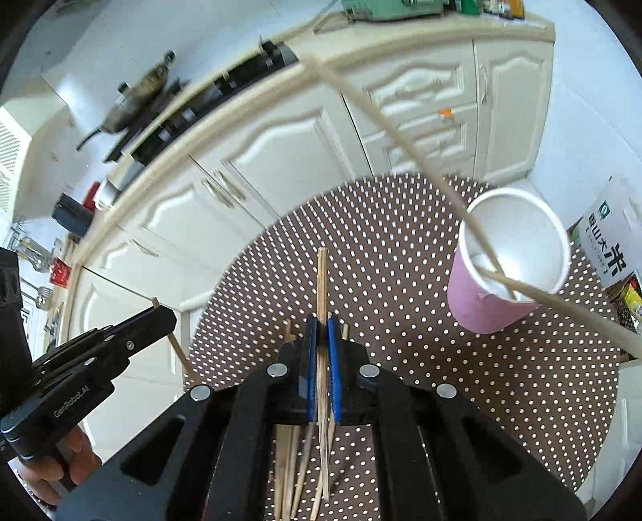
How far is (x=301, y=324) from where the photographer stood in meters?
0.261

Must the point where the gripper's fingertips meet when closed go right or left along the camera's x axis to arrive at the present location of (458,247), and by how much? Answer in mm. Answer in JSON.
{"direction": "right", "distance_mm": 87}

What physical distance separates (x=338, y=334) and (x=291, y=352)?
0.022 metres

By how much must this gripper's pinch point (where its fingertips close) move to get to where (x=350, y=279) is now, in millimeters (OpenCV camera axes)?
(31, -18, 133)

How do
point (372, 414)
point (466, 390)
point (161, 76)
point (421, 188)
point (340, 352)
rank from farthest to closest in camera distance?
point (161, 76) → point (421, 188) → point (466, 390) → point (340, 352) → point (372, 414)

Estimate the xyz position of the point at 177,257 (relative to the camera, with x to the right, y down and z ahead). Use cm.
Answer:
(-54.3, -1.5, 83.6)

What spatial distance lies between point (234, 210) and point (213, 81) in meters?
0.406

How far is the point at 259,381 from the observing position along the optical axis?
0.072 m

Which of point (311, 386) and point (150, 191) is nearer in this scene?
point (311, 386)

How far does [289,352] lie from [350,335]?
0.155 m

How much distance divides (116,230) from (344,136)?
2.584 ft

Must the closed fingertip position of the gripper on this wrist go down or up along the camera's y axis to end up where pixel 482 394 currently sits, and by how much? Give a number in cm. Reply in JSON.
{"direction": "down", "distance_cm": 8.1}

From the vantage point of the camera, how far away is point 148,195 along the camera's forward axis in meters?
0.570

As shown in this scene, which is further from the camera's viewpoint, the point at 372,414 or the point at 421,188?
the point at 421,188

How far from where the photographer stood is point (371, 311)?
238 mm

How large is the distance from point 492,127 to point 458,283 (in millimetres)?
794

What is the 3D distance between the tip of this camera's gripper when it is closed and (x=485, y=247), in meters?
0.112

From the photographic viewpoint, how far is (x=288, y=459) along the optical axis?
0.194 meters

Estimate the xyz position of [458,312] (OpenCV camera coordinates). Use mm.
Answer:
(117, 44, 184)

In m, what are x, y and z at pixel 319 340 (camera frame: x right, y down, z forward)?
(0.000, 0.037, 0.113)

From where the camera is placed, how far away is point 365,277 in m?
0.256

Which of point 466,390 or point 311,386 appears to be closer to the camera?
point 311,386

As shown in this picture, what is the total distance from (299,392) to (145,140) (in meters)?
0.832

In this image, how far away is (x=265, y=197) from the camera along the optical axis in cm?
70.4

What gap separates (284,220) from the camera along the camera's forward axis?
338 mm

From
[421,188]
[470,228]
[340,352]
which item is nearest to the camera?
[340,352]

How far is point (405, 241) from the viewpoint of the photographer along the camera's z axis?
254 mm
